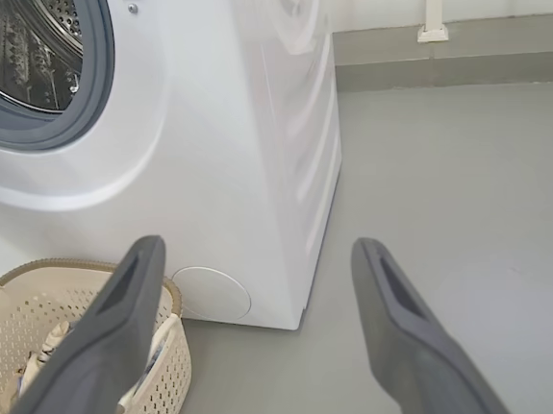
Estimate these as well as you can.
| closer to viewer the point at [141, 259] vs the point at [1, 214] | the point at [141, 259] |
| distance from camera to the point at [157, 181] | 51.4cm |
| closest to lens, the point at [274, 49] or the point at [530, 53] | the point at [274, 49] |
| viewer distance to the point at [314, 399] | 57.4cm |
